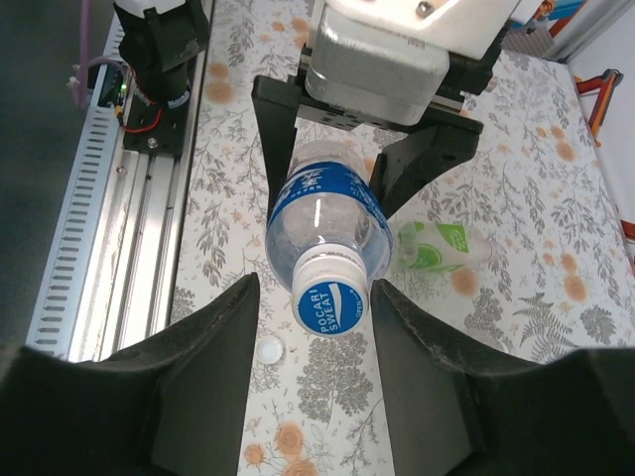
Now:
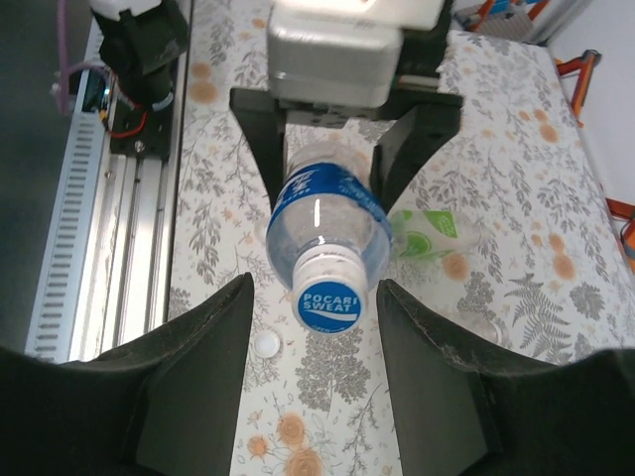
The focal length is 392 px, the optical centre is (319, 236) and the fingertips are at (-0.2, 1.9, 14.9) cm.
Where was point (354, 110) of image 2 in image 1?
[375, 119]
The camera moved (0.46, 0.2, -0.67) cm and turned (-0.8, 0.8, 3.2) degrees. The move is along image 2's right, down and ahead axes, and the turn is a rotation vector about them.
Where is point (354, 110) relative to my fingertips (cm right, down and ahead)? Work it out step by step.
Same point in image 1: (375, 119)
Lens distortion: small
With the camera's turn undone = (375, 119) rotated by (0.8, -0.8, -3.2) degrees = (363, 110)
Shift in x = 363 - 354 = 9 px, too small to triangulate
Depth by eye ≈ 21.0 cm
Right of the camera = (x - centre x) · depth / focal length = (354 - 319) · 21.0 / 392 = 1.9 cm
Down from the camera = (y - centre y) · depth / focal length = (110 - 236) · 21.0 / 392 = -6.8 cm
Offset = (right, down, depth) - fingertips = (1.9, -6.8, 21.0) - (-0.2, 1.9, 14.9) = (2.1, -8.7, 6.1) cm
Would closing now pinch that exact spot? no
